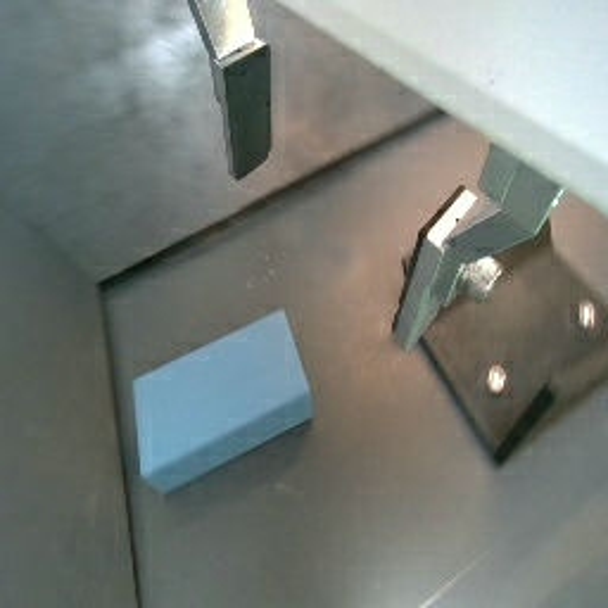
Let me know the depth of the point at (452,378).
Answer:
About 23.8 cm
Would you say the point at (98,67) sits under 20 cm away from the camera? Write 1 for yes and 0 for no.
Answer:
0
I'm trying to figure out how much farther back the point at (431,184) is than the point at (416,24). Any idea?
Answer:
About 25.8 cm
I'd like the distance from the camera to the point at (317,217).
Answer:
About 32.2 cm
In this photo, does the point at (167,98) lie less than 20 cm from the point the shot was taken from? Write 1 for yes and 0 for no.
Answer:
0
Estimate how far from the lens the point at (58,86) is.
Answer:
About 28.0 cm
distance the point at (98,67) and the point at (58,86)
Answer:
About 3.1 cm
